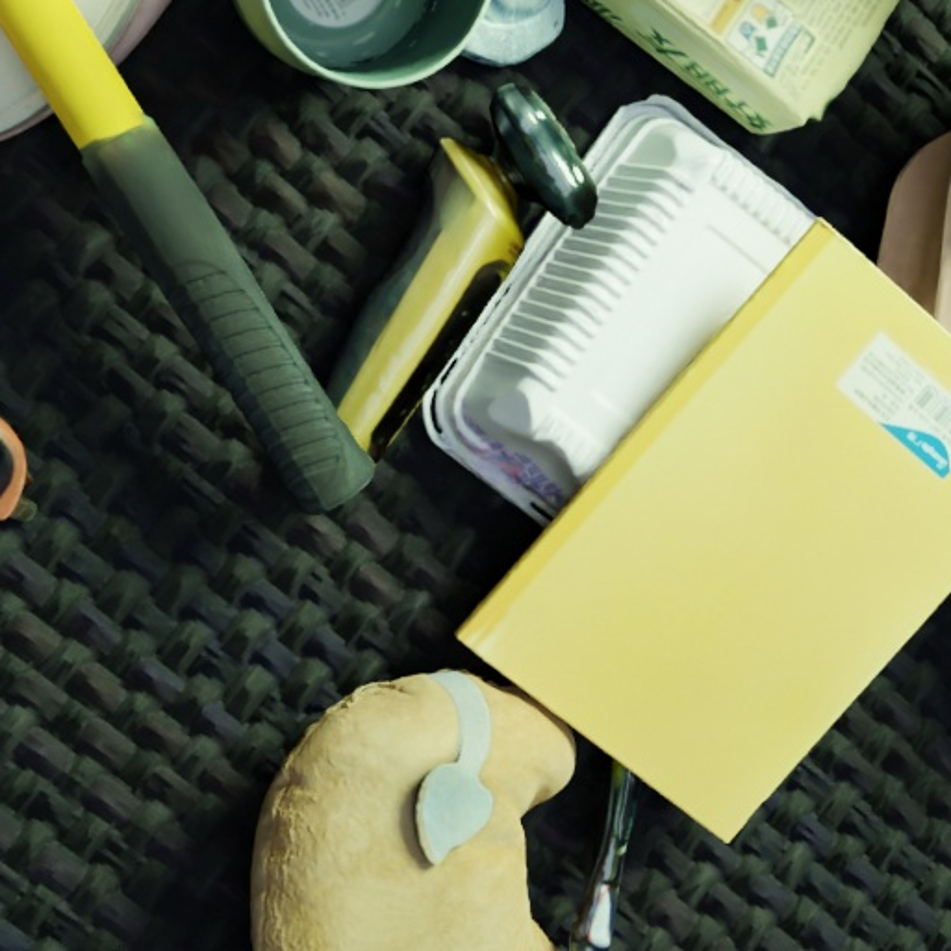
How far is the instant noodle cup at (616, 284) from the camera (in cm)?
67.3
